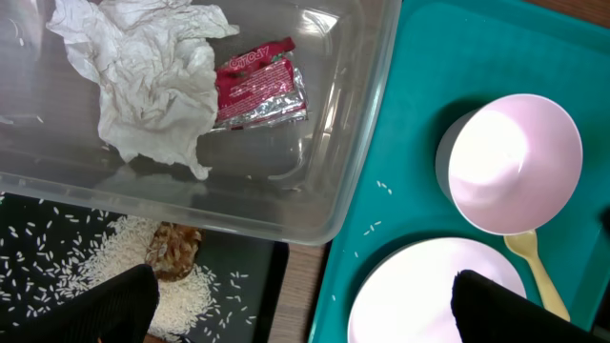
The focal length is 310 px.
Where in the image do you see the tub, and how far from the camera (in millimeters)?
(315, 143), 286 millimeters

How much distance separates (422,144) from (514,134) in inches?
3.62

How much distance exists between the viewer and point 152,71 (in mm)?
218

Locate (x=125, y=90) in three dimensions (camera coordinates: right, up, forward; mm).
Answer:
(-128, 59, 218)

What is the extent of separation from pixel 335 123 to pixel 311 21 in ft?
0.298

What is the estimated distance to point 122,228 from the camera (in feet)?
0.915

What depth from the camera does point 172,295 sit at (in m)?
0.295

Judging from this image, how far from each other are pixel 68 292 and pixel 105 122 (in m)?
0.175

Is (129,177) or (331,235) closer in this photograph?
(331,235)

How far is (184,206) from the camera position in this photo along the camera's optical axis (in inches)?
7.49

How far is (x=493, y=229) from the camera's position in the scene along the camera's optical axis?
27.9 cm

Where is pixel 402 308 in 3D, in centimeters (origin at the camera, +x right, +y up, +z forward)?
(9.9, -13.9, 31.7)

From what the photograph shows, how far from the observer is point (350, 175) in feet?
0.615

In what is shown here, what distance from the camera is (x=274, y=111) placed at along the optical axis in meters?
0.253

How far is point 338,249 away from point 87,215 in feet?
0.763

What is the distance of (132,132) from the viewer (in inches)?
8.98

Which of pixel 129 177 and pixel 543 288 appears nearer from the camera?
pixel 129 177

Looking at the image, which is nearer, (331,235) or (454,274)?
(331,235)
